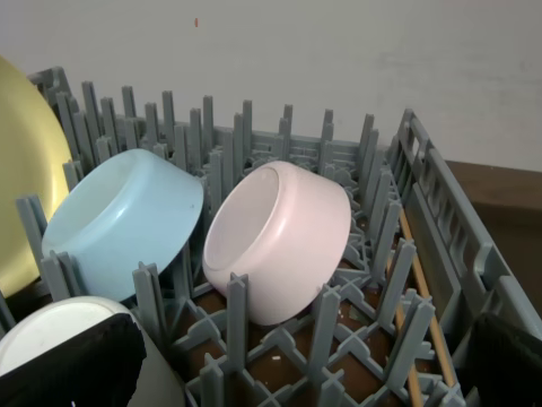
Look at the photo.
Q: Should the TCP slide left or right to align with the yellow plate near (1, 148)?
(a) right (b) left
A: (b) left
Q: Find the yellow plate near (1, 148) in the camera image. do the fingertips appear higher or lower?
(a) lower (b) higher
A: (a) lower
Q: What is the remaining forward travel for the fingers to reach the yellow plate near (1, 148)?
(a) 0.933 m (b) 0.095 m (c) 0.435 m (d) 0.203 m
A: (d) 0.203 m
